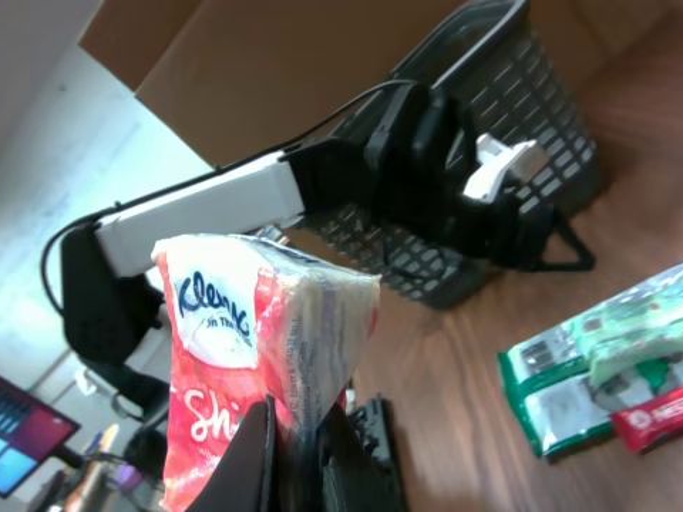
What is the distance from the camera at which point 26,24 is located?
1.819 metres

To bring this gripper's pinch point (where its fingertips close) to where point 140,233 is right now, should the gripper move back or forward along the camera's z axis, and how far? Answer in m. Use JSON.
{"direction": "forward", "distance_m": 0.284}

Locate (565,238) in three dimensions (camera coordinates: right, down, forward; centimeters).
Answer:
(19.7, -1.6, 42.8)

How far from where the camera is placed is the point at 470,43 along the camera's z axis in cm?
65.7

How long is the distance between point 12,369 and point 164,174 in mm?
1570

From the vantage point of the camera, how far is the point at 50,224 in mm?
2214

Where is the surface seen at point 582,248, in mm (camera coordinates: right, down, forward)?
(218, -7, 439)

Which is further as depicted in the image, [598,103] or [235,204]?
[598,103]

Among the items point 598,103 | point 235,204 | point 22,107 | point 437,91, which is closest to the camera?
point 235,204

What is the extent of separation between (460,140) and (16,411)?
65.96 inches

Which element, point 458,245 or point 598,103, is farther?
point 598,103

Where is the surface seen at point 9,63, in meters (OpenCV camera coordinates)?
(-1.451, -0.844, 1.870)

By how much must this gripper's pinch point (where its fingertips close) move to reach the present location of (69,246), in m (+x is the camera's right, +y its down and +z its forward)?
(-0.216, -0.042, 0.267)

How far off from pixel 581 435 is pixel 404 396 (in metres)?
0.257

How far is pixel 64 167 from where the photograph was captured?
2.099 metres

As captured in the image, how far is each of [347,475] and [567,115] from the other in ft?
2.138

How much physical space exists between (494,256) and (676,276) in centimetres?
19.5

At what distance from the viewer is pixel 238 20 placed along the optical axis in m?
0.834

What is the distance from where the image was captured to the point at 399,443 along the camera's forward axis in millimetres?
608

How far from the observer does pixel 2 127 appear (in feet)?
6.491

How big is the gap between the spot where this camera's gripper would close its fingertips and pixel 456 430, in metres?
0.517

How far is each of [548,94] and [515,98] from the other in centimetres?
4.3

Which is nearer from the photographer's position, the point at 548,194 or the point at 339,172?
the point at 339,172

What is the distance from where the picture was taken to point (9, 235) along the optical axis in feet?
7.261

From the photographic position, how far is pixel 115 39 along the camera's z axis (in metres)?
0.839

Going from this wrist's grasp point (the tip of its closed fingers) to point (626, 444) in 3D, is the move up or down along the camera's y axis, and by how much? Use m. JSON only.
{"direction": "down", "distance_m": 0.128}

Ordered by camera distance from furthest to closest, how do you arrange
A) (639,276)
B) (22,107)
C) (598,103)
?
(22,107)
(598,103)
(639,276)
